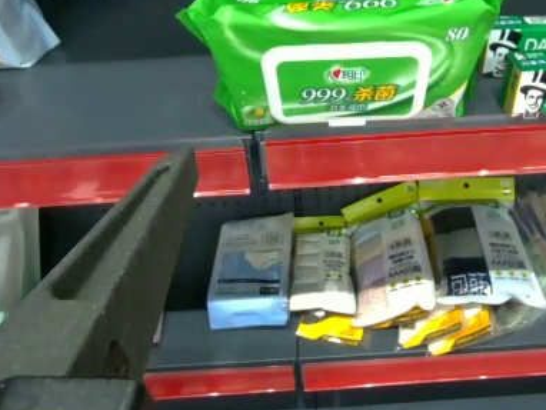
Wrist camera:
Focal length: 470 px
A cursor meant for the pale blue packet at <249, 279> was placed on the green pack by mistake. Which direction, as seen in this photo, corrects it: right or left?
Left.
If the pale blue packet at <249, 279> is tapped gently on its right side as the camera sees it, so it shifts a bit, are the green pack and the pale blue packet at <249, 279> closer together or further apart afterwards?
Further apart.
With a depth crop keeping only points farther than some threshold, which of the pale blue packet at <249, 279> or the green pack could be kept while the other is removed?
The pale blue packet.
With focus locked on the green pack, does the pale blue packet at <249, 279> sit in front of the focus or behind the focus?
Behind the focus.
